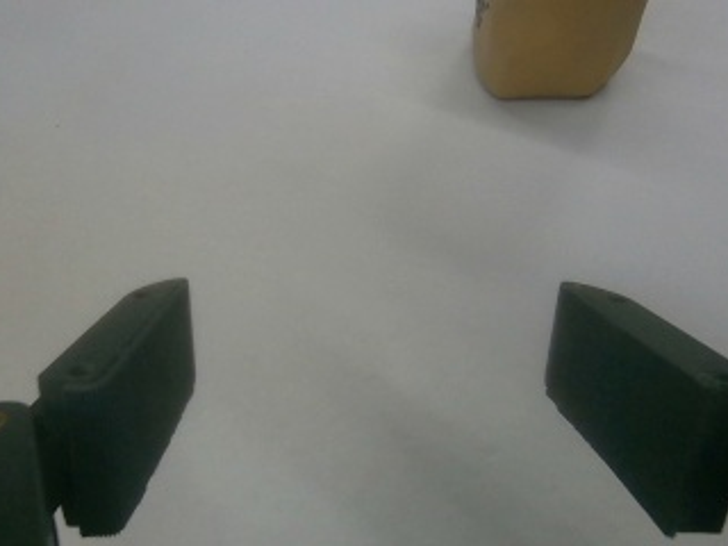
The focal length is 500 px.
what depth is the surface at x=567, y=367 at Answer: around 96 mm
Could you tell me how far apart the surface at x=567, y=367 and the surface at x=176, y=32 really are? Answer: around 317 mm
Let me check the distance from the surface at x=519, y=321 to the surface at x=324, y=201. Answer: around 94 mm
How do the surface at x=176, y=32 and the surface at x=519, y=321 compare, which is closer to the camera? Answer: the surface at x=519, y=321
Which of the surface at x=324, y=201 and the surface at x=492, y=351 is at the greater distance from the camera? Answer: the surface at x=324, y=201
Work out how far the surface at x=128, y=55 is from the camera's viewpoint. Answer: around 296 mm
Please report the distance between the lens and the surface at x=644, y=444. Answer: around 78 mm
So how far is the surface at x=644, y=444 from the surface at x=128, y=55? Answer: around 331 mm
